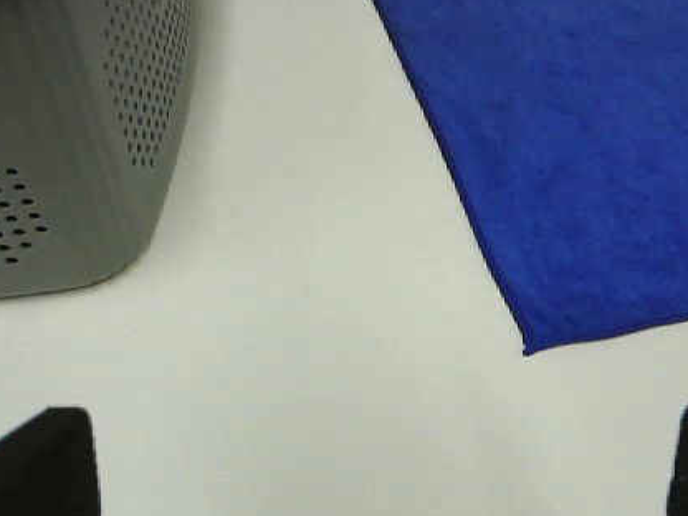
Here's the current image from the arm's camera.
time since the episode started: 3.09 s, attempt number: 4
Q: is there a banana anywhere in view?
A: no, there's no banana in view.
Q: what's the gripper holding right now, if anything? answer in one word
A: nothing
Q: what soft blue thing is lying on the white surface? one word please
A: towel
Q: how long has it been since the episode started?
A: 3.09 s
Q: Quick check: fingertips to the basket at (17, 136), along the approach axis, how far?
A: approx. 0.253 m
